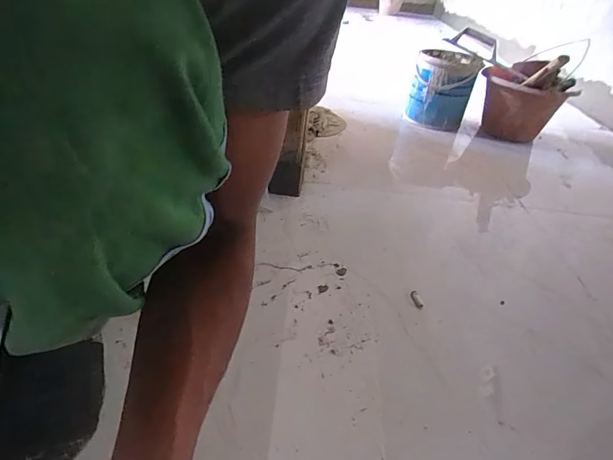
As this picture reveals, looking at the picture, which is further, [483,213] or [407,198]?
[407,198]

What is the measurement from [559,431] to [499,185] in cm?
64.3

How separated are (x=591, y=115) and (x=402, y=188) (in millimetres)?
676

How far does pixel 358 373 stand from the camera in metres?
0.48

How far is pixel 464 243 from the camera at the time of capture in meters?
1.23

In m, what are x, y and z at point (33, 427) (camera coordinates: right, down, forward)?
(-0.247, 0.179, 0.342)

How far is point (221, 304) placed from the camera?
292 millimetres

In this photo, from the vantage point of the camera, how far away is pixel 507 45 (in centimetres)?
204.5

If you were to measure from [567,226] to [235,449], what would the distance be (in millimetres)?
880

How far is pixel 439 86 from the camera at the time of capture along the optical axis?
1.12 m

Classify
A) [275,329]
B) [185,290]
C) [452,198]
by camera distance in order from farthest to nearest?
[452,198], [275,329], [185,290]

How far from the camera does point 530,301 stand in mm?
898

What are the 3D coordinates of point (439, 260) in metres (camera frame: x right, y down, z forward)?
(0.443, 0.103, 1.333)

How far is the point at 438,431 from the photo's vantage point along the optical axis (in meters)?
0.43

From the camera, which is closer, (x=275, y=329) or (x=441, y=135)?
(x=275, y=329)

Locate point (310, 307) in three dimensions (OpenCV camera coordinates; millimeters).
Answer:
(5, 109, 555)

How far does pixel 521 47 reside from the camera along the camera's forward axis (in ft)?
6.24

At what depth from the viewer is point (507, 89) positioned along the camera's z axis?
108.8 centimetres

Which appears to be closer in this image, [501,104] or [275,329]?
[275,329]

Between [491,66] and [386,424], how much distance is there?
1.03m

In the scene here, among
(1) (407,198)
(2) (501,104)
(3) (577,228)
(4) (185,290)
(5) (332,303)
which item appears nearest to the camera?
(4) (185,290)

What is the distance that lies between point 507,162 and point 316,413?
1.02 metres

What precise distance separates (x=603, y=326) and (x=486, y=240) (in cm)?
49.1
